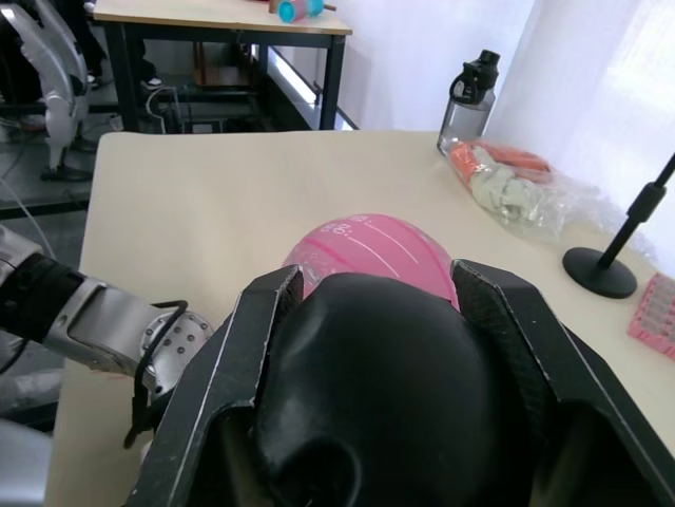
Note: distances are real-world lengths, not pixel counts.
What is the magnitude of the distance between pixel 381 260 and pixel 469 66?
0.630 m

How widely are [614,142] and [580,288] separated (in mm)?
344

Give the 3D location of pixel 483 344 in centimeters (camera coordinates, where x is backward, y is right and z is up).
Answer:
(-6.8, 2.4, -1.6)

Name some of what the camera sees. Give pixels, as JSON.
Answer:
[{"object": "T-handle", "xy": [368, 391]}]

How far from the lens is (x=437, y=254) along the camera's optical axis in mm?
332

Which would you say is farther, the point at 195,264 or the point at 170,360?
the point at 195,264

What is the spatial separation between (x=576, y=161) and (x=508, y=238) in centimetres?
31.1

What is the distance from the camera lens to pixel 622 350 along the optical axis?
505 mm

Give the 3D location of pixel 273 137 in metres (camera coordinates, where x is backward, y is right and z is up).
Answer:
(-0.831, -0.135, 0.229)

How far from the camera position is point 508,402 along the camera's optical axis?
61 millimetres

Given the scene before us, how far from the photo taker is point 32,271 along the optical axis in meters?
0.299

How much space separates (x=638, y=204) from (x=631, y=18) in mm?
395

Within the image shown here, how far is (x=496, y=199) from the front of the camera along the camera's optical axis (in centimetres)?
68.0

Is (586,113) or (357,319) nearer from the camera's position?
(357,319)

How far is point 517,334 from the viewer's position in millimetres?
64

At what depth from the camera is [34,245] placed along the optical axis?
12.50 inches

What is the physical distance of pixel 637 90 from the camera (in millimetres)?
706

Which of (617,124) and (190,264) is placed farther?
(617,124)
